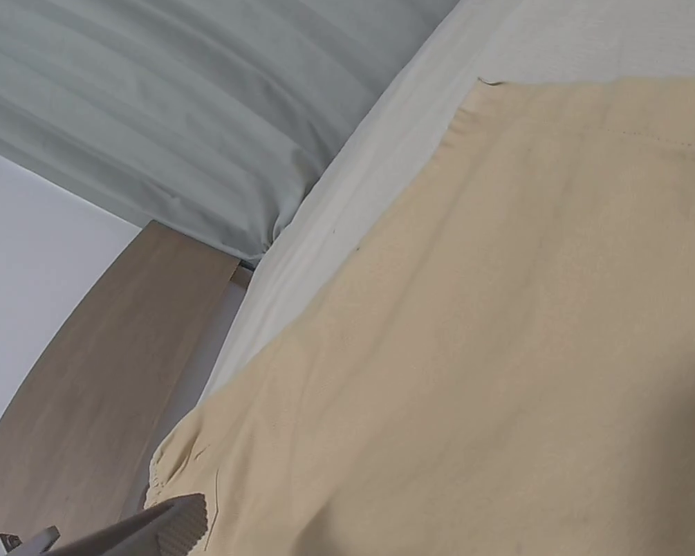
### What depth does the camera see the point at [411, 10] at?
0.833m

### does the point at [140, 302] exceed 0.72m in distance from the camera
yes

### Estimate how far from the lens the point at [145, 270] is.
1.167m

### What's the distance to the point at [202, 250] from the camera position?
1.338m

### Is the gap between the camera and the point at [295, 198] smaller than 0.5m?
no

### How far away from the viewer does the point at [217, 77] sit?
0.994m

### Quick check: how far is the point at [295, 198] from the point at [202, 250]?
0.432m

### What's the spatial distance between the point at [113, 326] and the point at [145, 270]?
0.249m

